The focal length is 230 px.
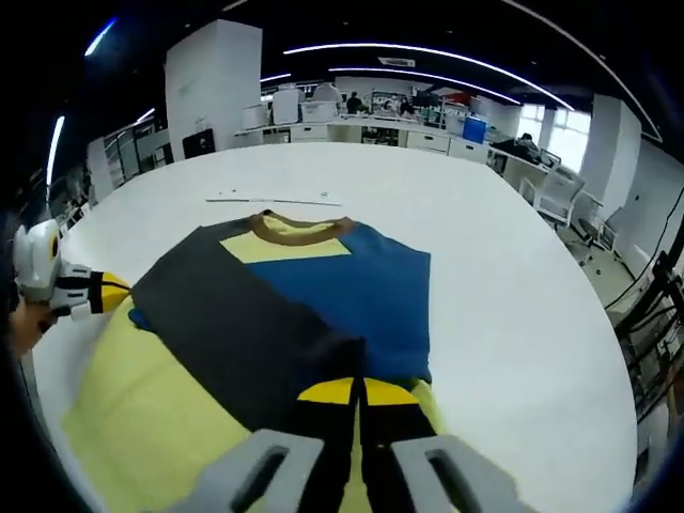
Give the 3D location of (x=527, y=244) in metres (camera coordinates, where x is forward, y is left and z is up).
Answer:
(0.290, -0.290, 0.051)

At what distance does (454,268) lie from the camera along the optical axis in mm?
234

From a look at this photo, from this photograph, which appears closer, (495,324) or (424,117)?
(495,324)

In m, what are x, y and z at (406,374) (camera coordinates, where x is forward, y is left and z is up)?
(0.136, -0.036, -0.066)

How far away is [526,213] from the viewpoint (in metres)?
0.39

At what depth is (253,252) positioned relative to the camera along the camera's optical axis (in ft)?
0.79

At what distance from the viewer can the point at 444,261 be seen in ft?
0.80

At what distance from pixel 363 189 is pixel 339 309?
0.941 ft

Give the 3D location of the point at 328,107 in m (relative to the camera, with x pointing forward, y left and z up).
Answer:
(1.813, 0.239, 1.690)

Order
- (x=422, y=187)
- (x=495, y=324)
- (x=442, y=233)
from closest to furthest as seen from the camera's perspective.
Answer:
(x=495, y=324) → (x=442, y=233) → (x=422, y=187)

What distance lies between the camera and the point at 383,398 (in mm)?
89

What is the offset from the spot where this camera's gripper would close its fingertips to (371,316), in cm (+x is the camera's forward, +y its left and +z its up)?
(5.0, -0.4, 2.2)

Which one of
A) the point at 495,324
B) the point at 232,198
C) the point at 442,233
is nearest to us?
the point at 495,324

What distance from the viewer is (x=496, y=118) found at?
3.58 m

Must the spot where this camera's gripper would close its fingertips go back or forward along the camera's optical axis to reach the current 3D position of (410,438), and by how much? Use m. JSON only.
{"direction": "back", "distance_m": 0.068}

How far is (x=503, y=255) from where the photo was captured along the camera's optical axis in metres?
0.26

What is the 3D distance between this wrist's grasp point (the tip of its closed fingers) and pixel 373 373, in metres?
0.01

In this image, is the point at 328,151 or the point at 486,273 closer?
the point at 486,273

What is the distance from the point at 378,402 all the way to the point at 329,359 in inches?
2.58

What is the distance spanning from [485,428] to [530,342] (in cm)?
10.0

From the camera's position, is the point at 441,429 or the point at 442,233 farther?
the point at 442,233

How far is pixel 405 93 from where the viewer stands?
4.24m

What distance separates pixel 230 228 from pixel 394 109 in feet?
19.42

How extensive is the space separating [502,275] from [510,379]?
5.44 inches

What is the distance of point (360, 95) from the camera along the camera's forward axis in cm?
444.8

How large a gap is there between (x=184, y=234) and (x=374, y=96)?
6086 mm

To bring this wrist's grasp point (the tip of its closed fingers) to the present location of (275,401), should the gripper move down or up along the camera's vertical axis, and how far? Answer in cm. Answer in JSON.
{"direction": "down", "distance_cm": 2.8}
